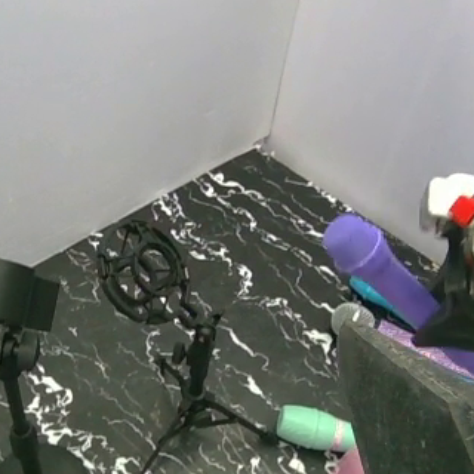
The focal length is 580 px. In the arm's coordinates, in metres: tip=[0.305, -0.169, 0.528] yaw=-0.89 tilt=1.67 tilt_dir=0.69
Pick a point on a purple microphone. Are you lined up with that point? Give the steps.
Purple microphone: pixel (360, 254)
Where the gripper would land if lowered vertically: below the picture
Gap right in the picture ≈ 0.185 m
Gap up in the picture ≈ 0.285 m
Picture right, in the arm's axes = (cos(yaw), sin(yaw)) = (cos(-0.89), sin(-0.89)) = (0.629, -0.777)
Picture up, in the arm's axes = (-sin(yaw), cos(yaw)) = (0.777, 0.629)
Move = gap right × picture right + gap up × picture up = 0.185 × (0.629, -0.777) + 0.285 × (0.777, 0.629) = (0.338, 0.036) m
New position = tip + move = (0.305, -0.169) + (0.338, 0.036) = (0.643, -0.133) m
Distance to move = √(0.338² + 0.036²) = 0.340 m
Lined up (within 0.02 m)? 0.340 ≥ 0.02, so no
